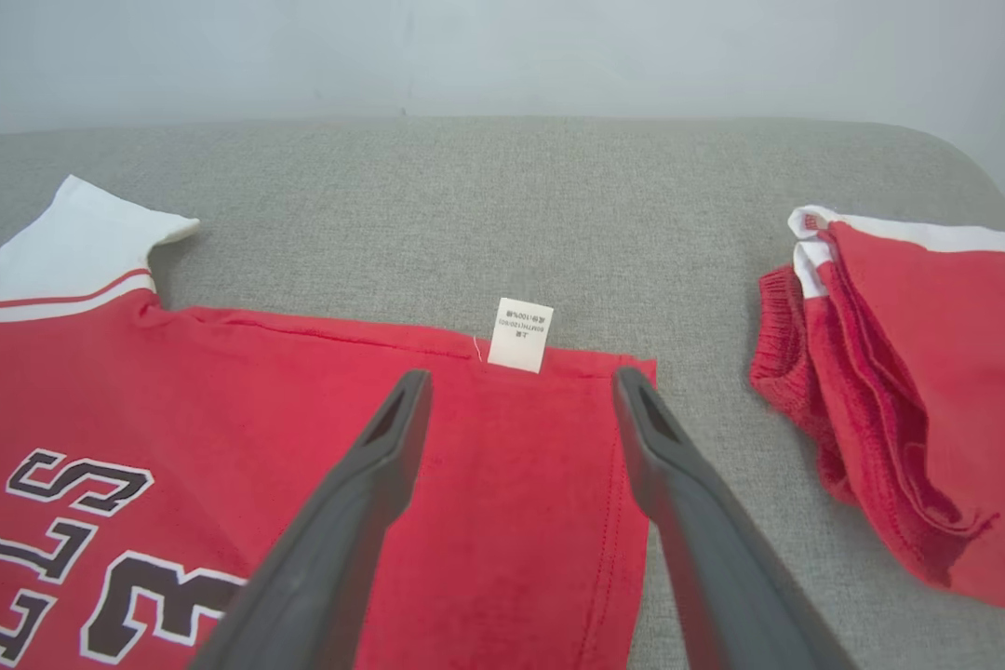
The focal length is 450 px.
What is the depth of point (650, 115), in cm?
49.1
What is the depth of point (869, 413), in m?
0.18
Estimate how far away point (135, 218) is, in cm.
27.5
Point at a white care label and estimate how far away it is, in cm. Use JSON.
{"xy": [522, 317], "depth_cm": 21.5}
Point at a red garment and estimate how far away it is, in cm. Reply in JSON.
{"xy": [981, 482], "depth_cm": 16.2}
